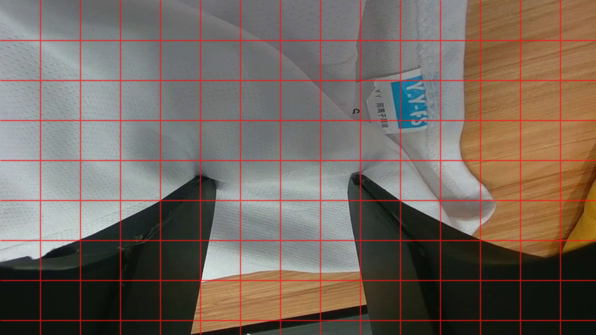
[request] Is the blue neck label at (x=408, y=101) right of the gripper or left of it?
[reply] From what I can see, right.
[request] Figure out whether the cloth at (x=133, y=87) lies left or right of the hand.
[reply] Easy: left.
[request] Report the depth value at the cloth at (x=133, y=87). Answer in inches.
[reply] Close to 4.5 inches.
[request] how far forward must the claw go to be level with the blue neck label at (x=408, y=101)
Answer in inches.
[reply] 0.3 inches or so.
